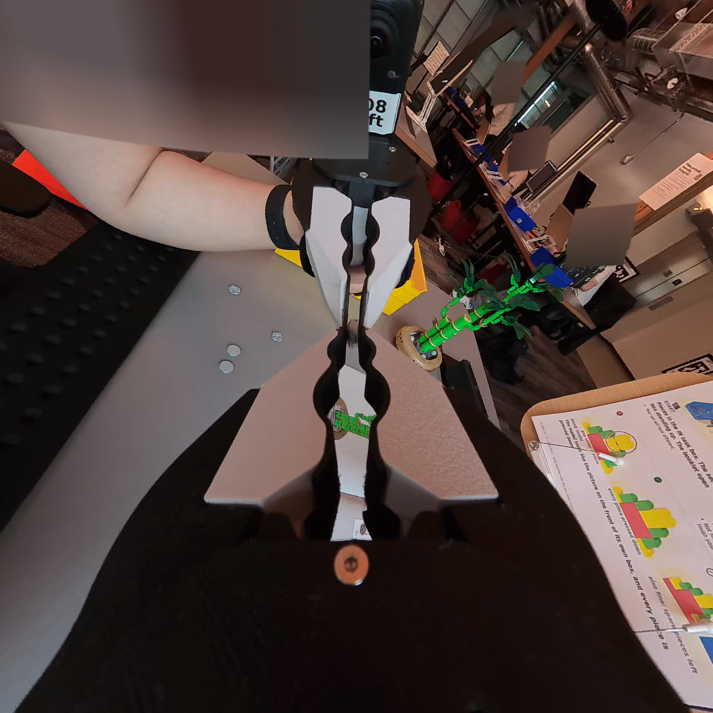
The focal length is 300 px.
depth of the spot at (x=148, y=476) 26.8 cm.
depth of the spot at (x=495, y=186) 315.9 cm.
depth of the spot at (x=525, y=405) 254.6 cm.
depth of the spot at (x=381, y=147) 21.6 cm.
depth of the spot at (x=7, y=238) 94.7 cm.
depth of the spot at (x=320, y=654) 4.1 cm.
